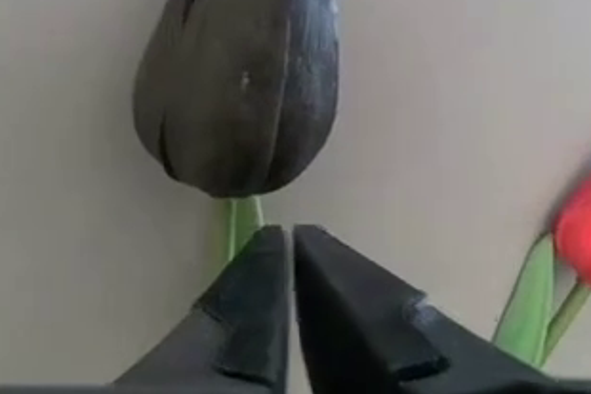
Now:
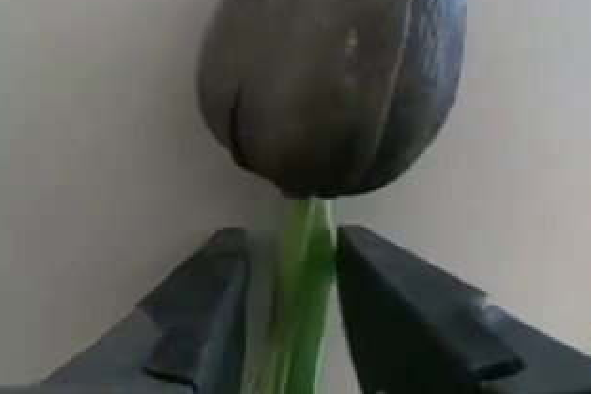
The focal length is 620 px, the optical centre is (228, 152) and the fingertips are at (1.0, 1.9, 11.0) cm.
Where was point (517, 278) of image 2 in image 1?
[436, 225]
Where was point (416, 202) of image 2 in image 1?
[333, 171]
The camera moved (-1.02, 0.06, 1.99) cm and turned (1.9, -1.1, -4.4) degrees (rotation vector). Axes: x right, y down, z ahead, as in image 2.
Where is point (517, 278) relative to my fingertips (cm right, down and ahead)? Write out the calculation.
In image 1: (436, 225)
Lens distortion: small
Corrected for the turn = (436, 225) rotated by (-1.9, 1.1, 4.4) degrees = (443, 263)
Parallax in x = 443 − 517 = -74 px
Pixels from centre = 443 − 228 = 215 px
Depth = (focal length × move right − pixels from centre × move ahead) / parallax = (620 × (-1.02) − 215 × 1.99) / (-74) = (-632.4 − 427.85) / (-74) = -1060.25 / (-74) = 14.3 cm
Right of the camera = (x − centre x) × depth / focal length = (517 − 228) × 14.3 / 620 = 6.7 cm
Down from the camera = (y − centre y) × depth / focal length = (278 − 152) × 14.3 / 620 = 2.9 cm
Offset = (right, down, depth) − fingertips = (6.7, 2.9, 14.3) − (1.0, 1.9, 11.0) = (5.7, 1.0, 3.3) cm
Would the fingertips close on that exact spot? no
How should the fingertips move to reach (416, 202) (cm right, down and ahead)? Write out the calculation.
In image 1: (333, 171)
Lens distortion: small
Corrected for the turn = (333, 171) rotated by (-1.9, 1.1, 4.4) degrees = (343, 200)
Parallax in x = 343 − 416 = -73 px
Pixels from centre = 343 − 228 = 115 px
Depth = (focal length × move right − pixels from centre × move ahead) / parallax = (620 × (-1.02) − 115 × 1.99) / (-73) = (-632.4 − 228.85) / (-73) = -861.25 / (-73) = 11.8 cm
Right of the camera = (x − centre x) × depth / focal length = (416 − 228) × 11.8 / 620 = 3.6 cm
Down from the camera = (y − centre y) × depth / focal length = (202 − 152) × 11.8 / 620 = 1.0 cm
Offset = (right, down, depth) − fingertips = (3.6, 1.0, 11.8) − (1.0, 1.9, 11.0) = (2.6, -0.9, 0.8) cm
Would the fingertips close on that exact spot? maybe
